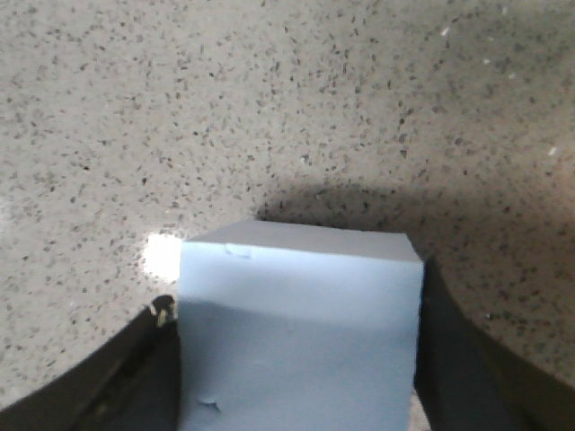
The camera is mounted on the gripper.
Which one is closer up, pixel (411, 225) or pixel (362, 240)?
Pixel (362, 240)
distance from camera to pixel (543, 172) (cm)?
About 15.7 cm
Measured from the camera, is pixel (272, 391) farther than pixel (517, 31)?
No
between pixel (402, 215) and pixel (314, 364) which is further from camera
Pixel (402, 215)
